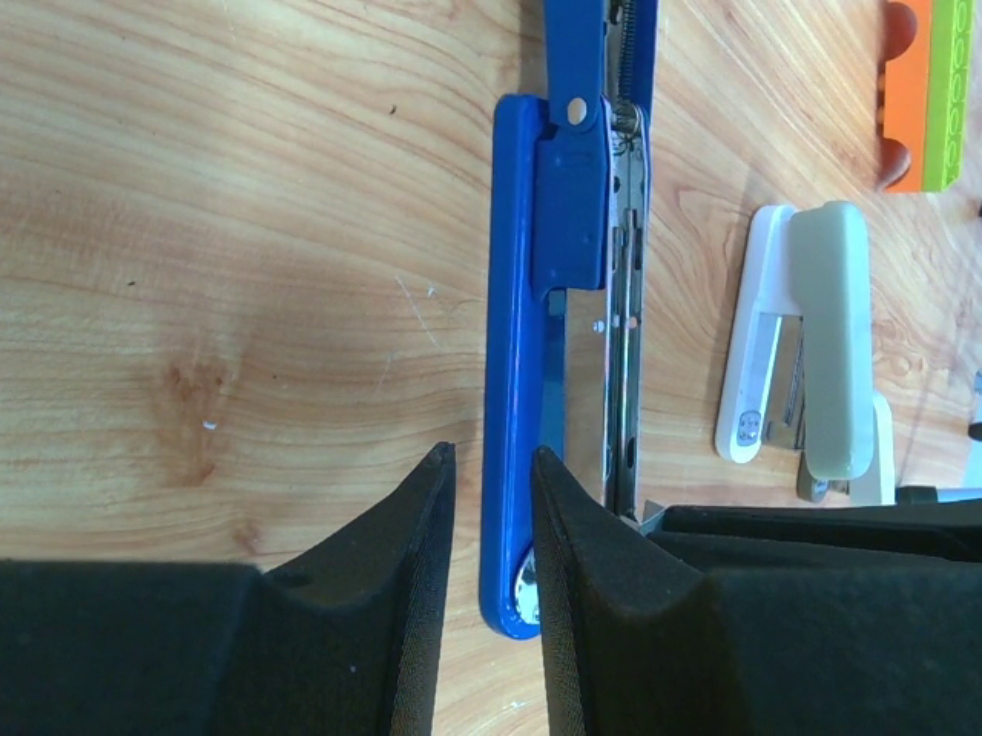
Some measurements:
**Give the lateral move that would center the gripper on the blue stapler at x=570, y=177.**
Right by 1.8 cm.

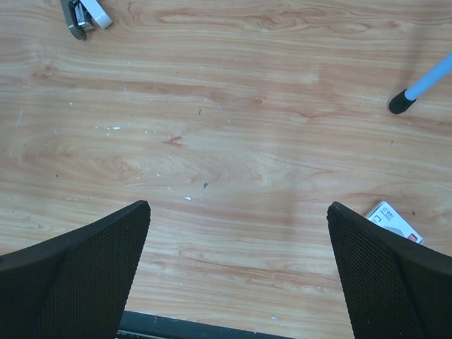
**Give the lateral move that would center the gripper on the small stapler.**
Left by 19.9 cm.

